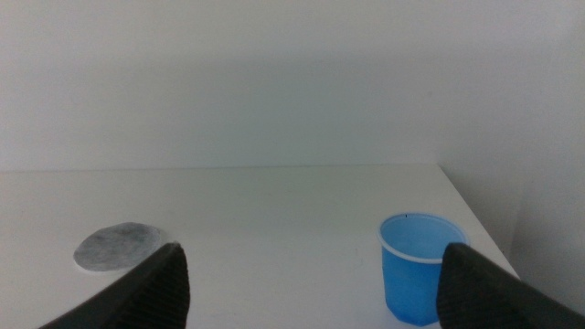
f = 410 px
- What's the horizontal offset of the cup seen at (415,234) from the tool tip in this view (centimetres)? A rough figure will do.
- Centering the tool tip on the cup seen at (415,234) calls for a sideways translation of 10 cm to the right.
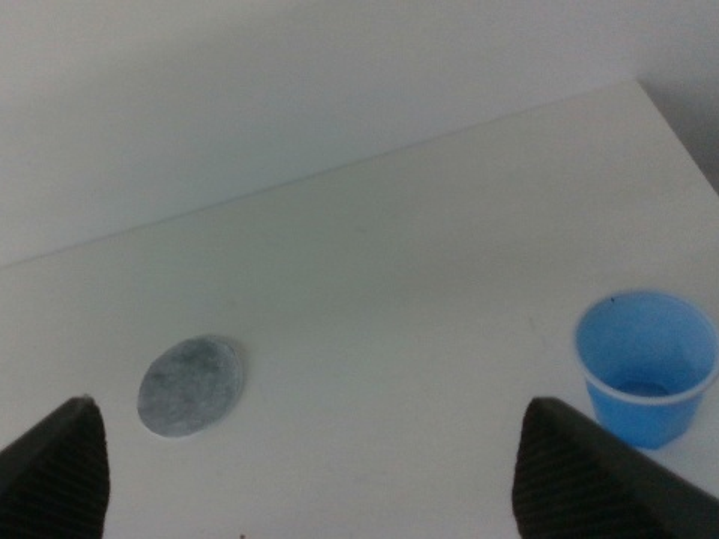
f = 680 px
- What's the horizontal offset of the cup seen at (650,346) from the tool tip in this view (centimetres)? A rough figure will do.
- Centering the tool tip on the cup seen at (650,346) calls for a sideways translation of 21 cm to the right.
